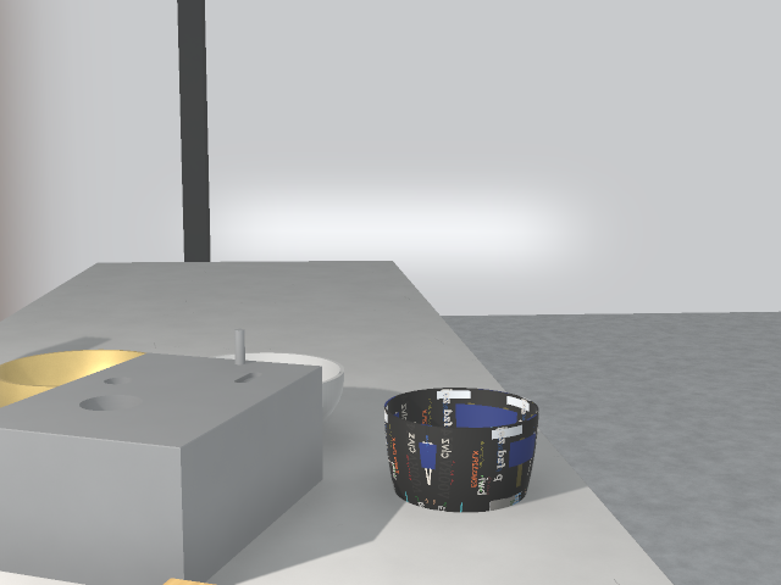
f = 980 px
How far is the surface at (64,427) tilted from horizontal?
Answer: 0 degrees
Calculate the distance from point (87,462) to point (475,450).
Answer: 218 millimeters
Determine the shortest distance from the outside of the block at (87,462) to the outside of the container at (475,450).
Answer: 41 millimeters
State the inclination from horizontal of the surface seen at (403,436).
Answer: 87 degrees
